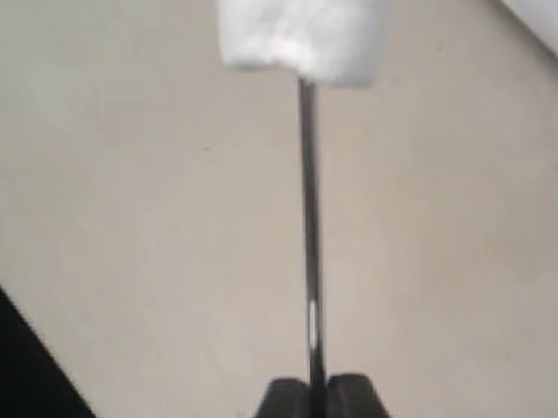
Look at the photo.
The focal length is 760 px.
the spot at column 273, row 16 or the spot at column 50, row 172 nearer camera	the spot at column 273, row 16
the spot at column 557, row 321 camera range	0.20 m
farther from viewpoint the spot at column 369, row 400 vs the spot at column 6, row 279	the spot at column 6, row 279
Distance (the spot at column 520, row 397, the spot at column 476, row 85)	0.08 m
the spot at column 520, row 397 depth	0.20 m
the spot at column 476, row 85 camera distance	0.19 m
Euclidean the spot at column 369, row 400–the spot at column 557, row 321	0.11 m
